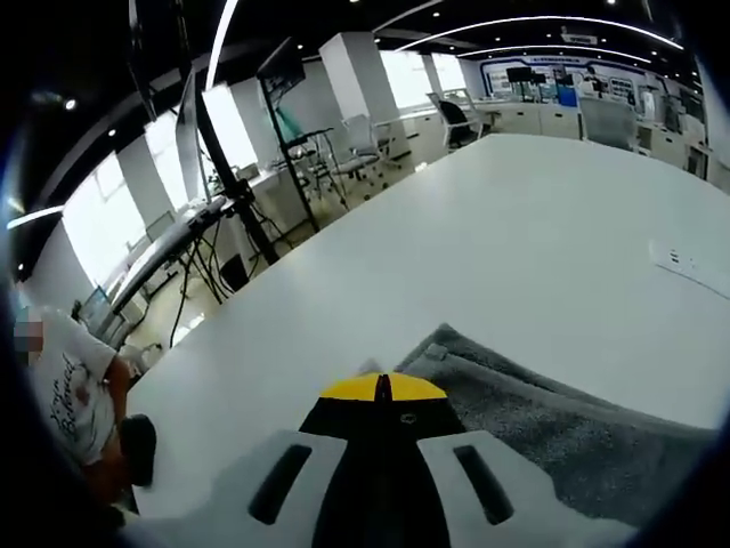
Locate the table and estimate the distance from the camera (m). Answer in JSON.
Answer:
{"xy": [479, 240], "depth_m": 0.243}

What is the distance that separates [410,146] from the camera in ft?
12.242

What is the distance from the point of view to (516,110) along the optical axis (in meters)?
1.743

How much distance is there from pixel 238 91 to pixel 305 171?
125.58 inches

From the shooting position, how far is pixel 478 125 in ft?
6.147

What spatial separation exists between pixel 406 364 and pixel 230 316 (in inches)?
9.55

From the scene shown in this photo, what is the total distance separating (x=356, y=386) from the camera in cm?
9.4

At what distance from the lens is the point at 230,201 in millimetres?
352

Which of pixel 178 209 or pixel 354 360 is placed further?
pixel 178 209

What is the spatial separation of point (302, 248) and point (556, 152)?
1.991 ft

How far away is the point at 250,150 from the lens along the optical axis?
135.06 inches

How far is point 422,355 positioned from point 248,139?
4.539 m

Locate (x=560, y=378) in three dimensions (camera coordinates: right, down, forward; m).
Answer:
(0.115, 0.071, 0.106)

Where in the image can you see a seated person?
[67,394]

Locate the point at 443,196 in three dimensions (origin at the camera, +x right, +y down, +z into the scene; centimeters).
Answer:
(10.2, -10.7, 35.6)

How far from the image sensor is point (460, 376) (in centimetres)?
12.8

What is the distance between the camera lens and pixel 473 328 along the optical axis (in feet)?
0.534

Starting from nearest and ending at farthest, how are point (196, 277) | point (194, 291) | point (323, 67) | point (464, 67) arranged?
point (194, 291)
point (196, 277)
point (323, 67)
point (464, 67)

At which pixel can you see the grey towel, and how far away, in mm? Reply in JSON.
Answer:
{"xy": [548, 417], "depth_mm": 87}

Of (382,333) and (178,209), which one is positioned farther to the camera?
(178,209)
